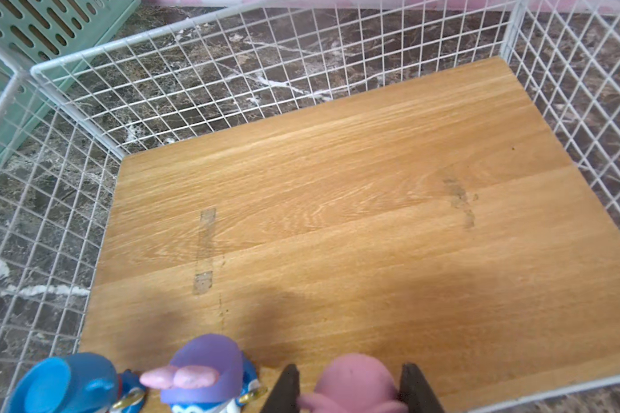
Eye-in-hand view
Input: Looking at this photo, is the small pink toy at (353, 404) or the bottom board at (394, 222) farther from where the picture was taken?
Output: bottom board
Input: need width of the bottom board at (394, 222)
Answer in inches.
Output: 6.6
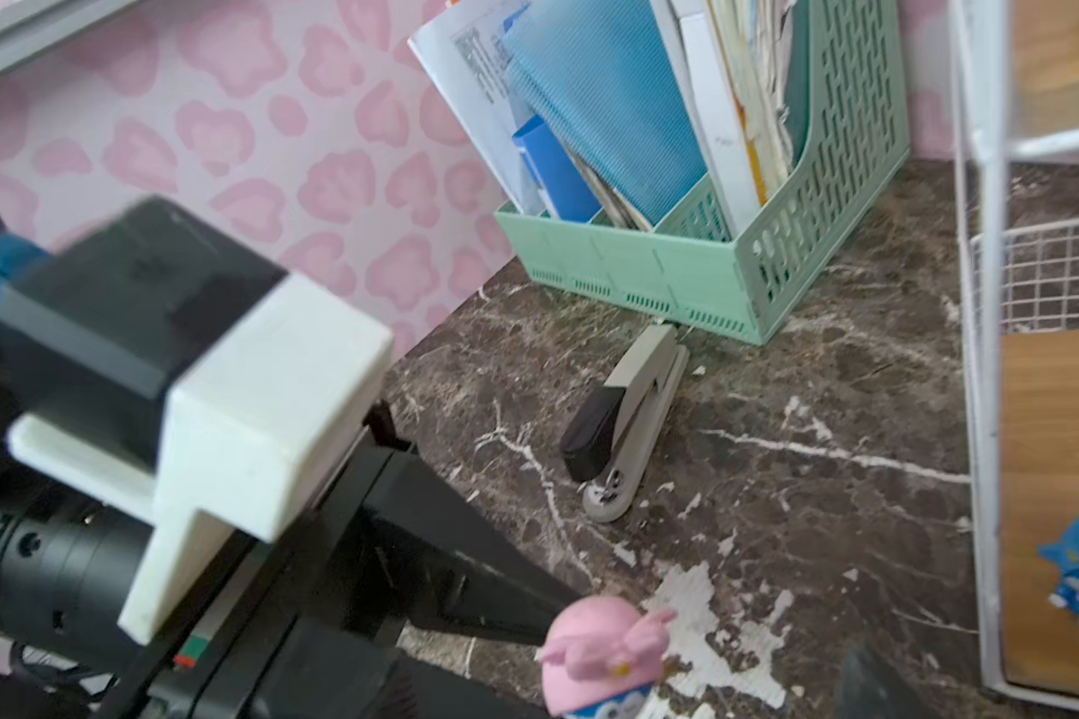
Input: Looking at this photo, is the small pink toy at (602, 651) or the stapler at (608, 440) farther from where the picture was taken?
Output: stapler
